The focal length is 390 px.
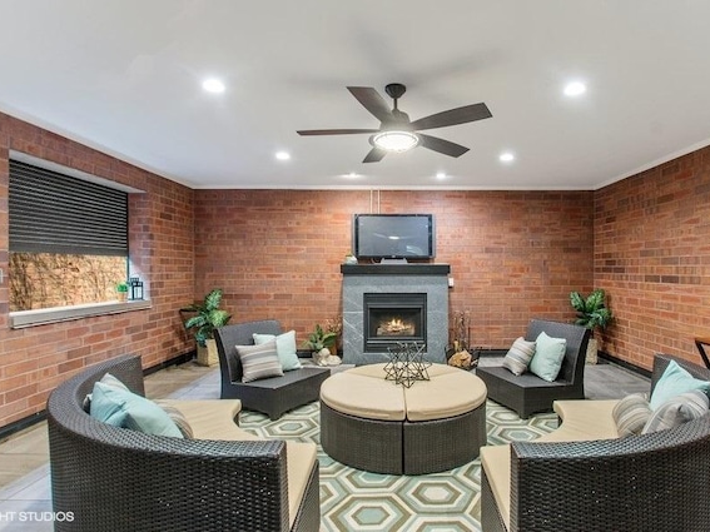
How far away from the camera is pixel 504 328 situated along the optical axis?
5.53m

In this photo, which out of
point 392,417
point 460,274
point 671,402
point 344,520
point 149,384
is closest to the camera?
point 671,402

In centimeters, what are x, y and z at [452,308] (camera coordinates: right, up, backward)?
(142, -61, -556)

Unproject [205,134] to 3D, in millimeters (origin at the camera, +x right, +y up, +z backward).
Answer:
(-1319, 1169, -3479)

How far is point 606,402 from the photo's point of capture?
8.04 ft

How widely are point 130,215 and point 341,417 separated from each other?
3.77m

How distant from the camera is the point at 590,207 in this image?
548cm

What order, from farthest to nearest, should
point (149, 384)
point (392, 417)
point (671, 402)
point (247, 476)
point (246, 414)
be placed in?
1. point (149, 384)
2. point (246, 414)
3. point (392, 417)
4. point (671, 402)
5. point (247, 476)

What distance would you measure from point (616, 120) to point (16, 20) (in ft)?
12.7

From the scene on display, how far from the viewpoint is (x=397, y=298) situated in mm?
5355

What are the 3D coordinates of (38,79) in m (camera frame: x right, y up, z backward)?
(-1.98, 1.17, -2.49)

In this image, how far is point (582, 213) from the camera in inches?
216

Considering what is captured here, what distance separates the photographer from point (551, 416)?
3.16 metres

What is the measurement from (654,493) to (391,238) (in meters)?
4.53

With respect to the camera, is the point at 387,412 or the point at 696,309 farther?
the point at 696,309

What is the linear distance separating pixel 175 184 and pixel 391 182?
9.54 feet

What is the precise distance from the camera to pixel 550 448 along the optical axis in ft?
3.68

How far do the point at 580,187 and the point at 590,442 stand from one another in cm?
524

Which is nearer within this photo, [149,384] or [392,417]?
[392,417]

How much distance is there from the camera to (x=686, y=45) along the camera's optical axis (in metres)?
1.97

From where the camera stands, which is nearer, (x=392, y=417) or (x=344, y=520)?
(x=344, y=520)

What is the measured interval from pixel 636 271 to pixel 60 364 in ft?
20.1

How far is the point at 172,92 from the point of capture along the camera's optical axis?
2.64 meters
